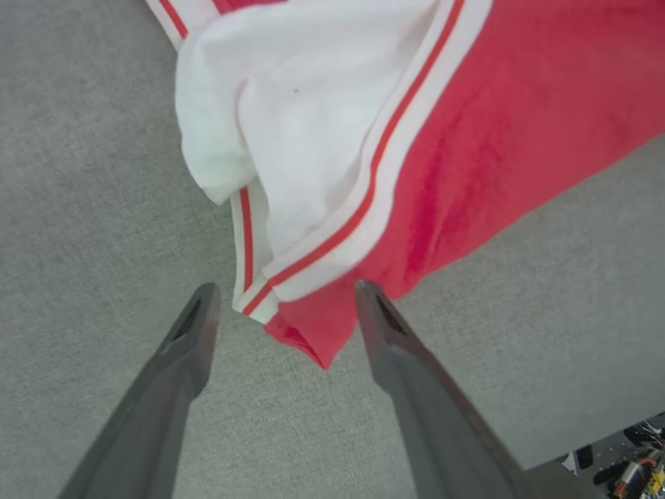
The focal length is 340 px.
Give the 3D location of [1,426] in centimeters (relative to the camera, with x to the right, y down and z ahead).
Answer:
(-16.8, 9.1, 14.8)

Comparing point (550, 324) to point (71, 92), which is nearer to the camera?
point (71, 92)

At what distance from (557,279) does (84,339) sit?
242 mm

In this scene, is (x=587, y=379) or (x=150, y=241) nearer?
(x=150, y=241)

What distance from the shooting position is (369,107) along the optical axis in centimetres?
13.7

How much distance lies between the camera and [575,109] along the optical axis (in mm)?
160

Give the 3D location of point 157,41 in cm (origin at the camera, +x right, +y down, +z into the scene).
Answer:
(-8.0, -9.7, 14.2)

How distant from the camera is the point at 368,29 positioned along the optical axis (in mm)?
128

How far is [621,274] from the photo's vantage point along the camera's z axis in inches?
7.77

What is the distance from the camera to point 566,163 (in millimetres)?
166

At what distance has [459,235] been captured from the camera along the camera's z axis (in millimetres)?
162

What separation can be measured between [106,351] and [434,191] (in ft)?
0.562

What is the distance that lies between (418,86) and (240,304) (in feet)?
0.392

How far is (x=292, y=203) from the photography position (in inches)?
5.20

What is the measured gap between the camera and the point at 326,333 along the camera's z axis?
0.146 meters

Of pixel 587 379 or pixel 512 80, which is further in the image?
pixel 587 379

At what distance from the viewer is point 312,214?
135 mm

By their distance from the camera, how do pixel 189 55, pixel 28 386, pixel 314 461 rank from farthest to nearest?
1. pixel 314 461
2. pixel 28 386
3. pixel 189 55

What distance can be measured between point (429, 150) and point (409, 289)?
0.202 feet

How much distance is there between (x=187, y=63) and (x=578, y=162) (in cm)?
17.6

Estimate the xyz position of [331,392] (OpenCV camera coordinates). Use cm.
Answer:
(-0.1, 7.5, 18.2)

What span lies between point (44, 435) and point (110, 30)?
0.663 feet

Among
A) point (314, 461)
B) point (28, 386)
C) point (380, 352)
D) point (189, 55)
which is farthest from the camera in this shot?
point (314, 461)
